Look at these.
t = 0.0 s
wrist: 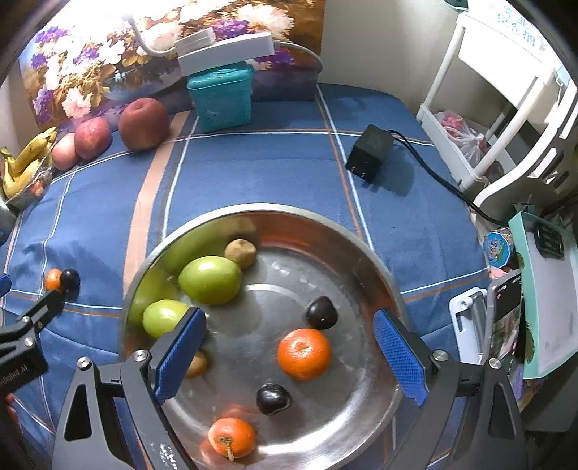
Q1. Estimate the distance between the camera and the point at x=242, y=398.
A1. 15.3 cm

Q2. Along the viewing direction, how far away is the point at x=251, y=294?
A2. 18.9 cm

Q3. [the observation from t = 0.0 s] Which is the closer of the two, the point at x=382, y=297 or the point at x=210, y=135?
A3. the point at x=382, y=297

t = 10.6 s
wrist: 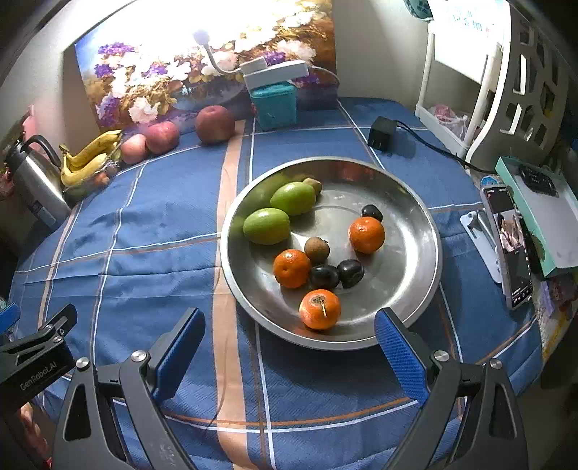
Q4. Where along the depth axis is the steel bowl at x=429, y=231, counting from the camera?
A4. 21.3 cm

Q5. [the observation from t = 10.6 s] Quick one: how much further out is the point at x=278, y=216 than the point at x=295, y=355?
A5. 4.3 cm

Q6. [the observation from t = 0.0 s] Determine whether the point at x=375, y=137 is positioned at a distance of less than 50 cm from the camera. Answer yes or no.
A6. yes

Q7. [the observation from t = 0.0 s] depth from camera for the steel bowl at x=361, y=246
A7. 17.5 cm

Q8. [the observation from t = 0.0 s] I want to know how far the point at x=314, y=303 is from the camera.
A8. 17.2 cm

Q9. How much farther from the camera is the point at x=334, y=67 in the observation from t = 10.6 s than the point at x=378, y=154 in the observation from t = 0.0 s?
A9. 13.6 cm

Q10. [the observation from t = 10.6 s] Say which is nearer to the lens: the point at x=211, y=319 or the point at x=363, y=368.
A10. the point at x=363, y=368

